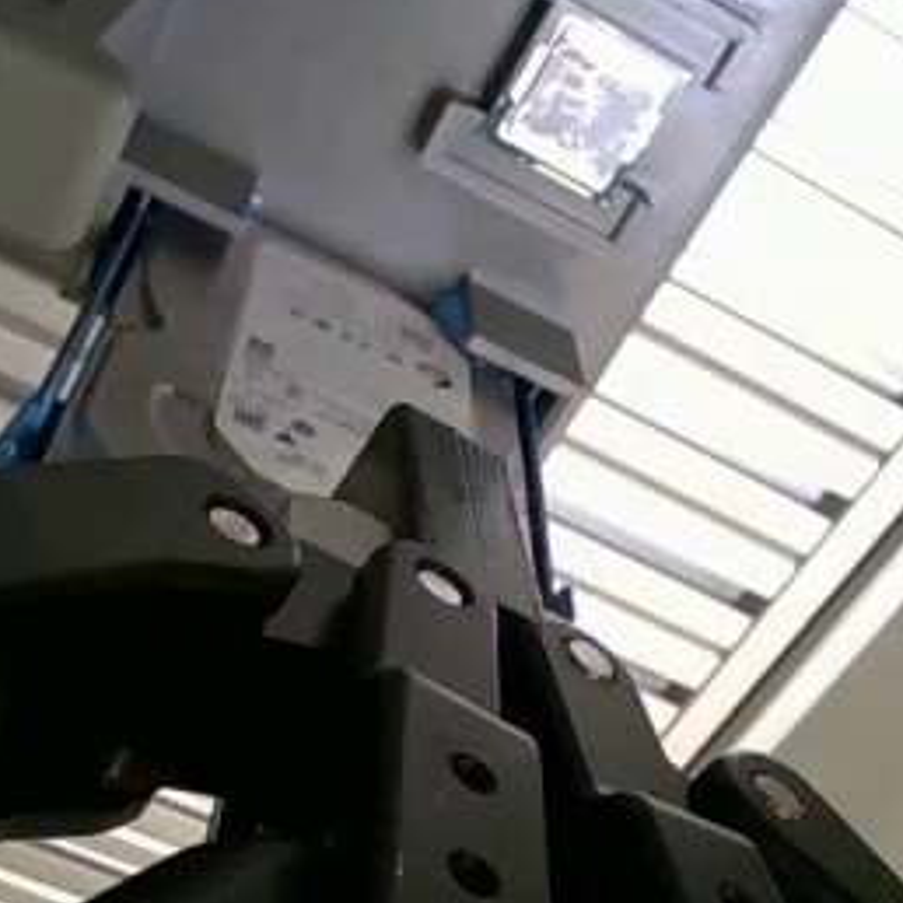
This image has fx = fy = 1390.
Input: Across, is the square silver processor seen at 589,99 bigger than 6 centimeters? Return JSON.
Output: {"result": false}
Input: In this picture, how far from the camera is the square silver processor seen at 589,99? (Unit: centimetres) Return JSON.
Output: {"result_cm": 32.7}
